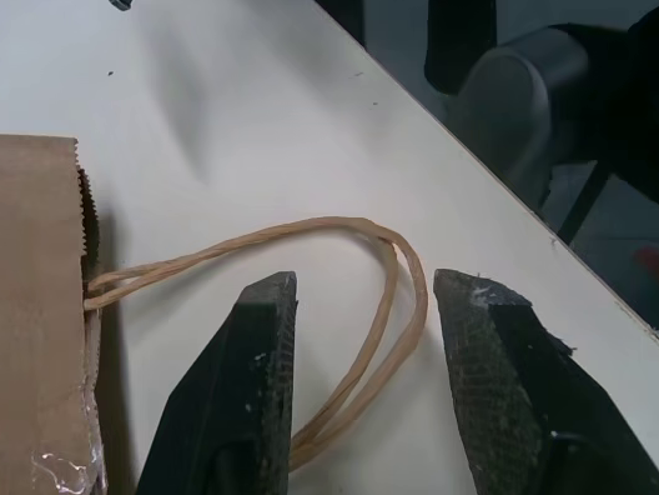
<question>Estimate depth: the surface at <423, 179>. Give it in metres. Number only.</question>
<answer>0.164</answer>
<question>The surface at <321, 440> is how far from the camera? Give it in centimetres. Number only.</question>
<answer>12.2</answer>
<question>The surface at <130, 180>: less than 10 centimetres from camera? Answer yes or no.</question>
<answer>no</answer>
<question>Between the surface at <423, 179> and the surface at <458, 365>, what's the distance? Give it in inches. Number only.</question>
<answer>3.4</answer>
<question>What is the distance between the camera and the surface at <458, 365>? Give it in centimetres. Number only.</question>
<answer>9.2</answer>
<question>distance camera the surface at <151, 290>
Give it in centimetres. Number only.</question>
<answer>16.6</answer>
